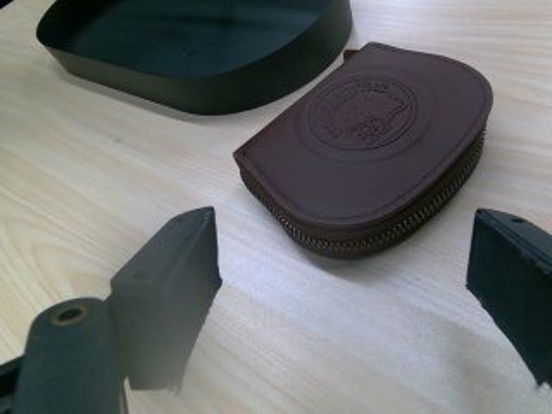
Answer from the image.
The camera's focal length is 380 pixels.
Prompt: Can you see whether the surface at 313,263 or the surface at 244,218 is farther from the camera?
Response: the surface at 244,218

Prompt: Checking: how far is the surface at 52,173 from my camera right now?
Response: about 260 millimetres

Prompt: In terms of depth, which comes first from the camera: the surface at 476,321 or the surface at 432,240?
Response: the surface at 476,321

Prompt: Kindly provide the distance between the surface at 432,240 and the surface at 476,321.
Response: about 35 millimetres

